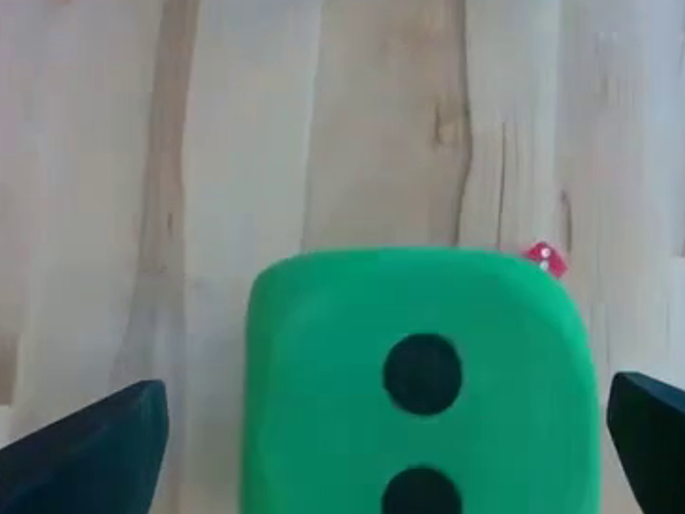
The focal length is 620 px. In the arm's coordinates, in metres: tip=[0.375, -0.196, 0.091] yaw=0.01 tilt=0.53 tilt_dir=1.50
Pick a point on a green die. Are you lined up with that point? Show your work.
Green die: pixel (420, 497)
Going straight down, the gripper lands at: (391, 412)
Gap right in the image ≈ 0.006 m
Gap up in the image ≈ -0.017 m
Image right, in the arm's axes = (cos(yaw), sin(yaw)) = (cos(0.01), sin(0.01)) = (1.000, 0.010)
Image up, in the arm's axes = (-sin(yaw), cos(yaw)) = (-0.010, 1.000)
Move = gap right × image right + gap up × image up = 0.006 × (1.000, 0.010) + (-0.017) × (-0.010, 1.000) = (0.006, -0.017) m
Goal = tip + move = (0.375, -0.196) + (0.006, -0.017) = (0.381, -0.213) m
Length of the move = √(0.006² + (-0.017)²) = 0.018 m
Lined up (within 0.02 m)? 0.018 < 0.02, so yes
